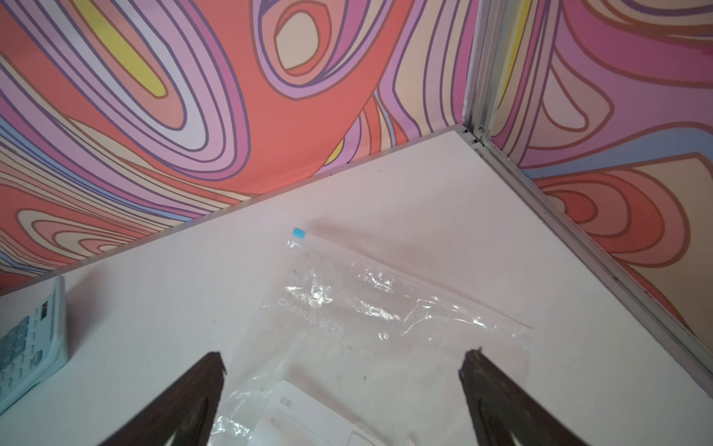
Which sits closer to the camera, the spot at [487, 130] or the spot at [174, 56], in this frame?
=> the spot at [174, 56]
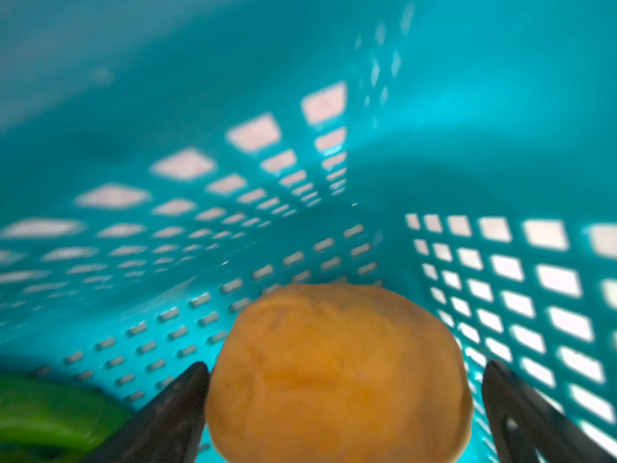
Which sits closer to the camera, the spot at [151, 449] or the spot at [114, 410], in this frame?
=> the spot at [151, 449]
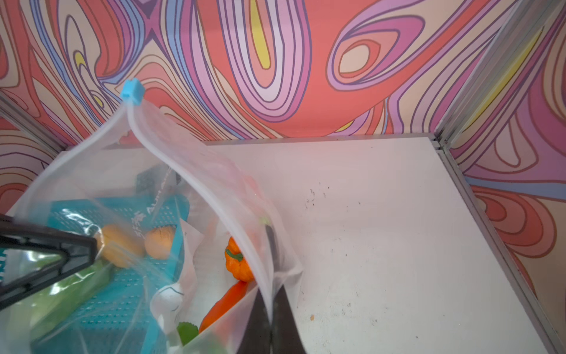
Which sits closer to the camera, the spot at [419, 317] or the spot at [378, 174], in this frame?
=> the spot at [419, 317]
